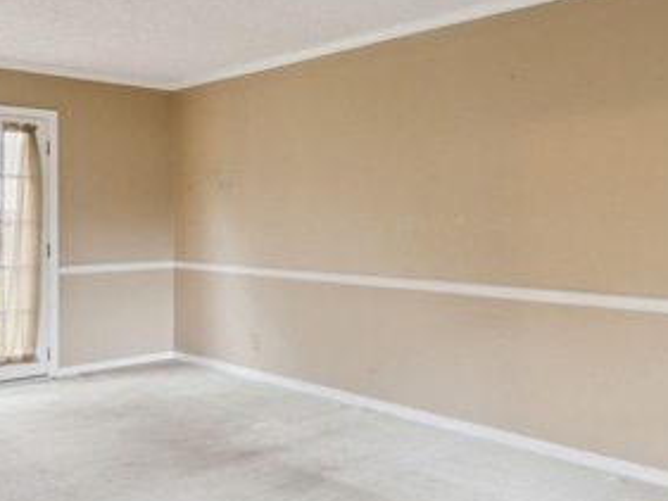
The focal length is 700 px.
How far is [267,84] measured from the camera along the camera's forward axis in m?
5.87

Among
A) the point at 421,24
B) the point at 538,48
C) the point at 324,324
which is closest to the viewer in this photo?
the point at 538,48

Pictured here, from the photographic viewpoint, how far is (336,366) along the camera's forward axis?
207 inches

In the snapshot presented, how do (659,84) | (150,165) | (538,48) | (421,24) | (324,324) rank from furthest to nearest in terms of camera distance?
(150,165) > (324,324) > (421,24) > (538,48) > (659,84)

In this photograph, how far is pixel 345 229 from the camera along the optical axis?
5.14 meters

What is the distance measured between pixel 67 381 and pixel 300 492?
3.40 metres

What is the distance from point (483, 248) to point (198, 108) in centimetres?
352

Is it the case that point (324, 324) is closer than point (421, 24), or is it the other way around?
point (421, 24)

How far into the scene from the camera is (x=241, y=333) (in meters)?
6.24

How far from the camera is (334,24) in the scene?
4679mm

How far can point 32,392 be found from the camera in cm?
590

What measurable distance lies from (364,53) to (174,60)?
69.7 inches

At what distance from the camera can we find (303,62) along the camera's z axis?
551cm

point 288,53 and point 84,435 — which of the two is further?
point 288,53

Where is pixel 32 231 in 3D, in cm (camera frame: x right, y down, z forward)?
(-235, -15, 623)

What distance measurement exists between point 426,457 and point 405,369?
0.86 meters

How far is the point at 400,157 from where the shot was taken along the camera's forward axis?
4679 mm

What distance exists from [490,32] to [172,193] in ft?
12.8

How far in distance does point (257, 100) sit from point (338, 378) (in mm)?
2382

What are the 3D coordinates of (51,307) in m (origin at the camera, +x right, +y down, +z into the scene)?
(-2.28, 0.48, 6.40)

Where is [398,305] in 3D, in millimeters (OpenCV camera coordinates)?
(461, 372, 4737)

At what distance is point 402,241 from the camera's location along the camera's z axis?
469 centimetres

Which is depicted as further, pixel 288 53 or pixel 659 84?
pixel 288 53
